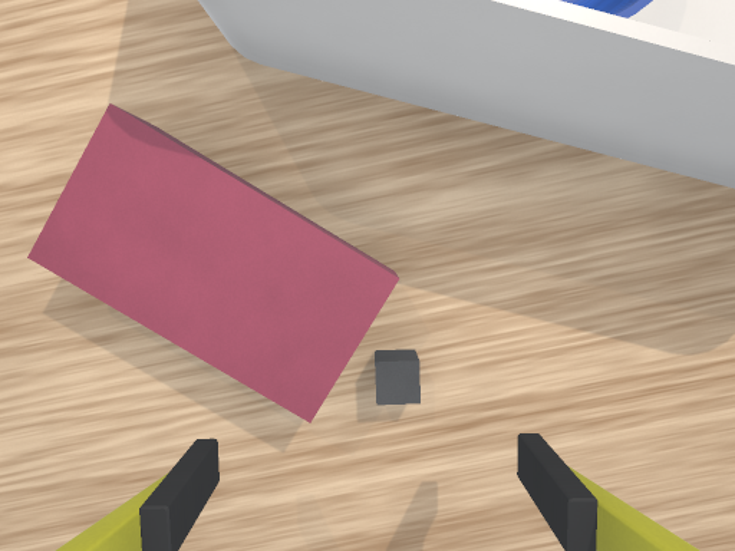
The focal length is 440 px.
[INFO] range to the cube at (396, 376): 176 millimeters.
[INFO] the block at (211, 263)-to-point (150, 89) depth gap: 27 millimeters.
[INFO] viewer distance to point (333, 52): 150 millimeters.
[INFO] measured depth of point (94, 319): 193 millimeters.
